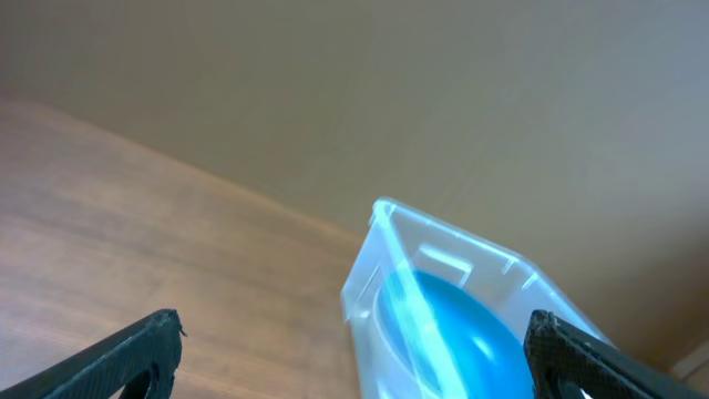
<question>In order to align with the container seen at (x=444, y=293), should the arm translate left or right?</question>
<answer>Right</answer>
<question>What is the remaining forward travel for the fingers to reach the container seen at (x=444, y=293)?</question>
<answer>30.8 cm</answer>
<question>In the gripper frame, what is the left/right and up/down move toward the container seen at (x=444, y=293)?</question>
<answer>11.9 cm right, then 25.2 cm down</answer>
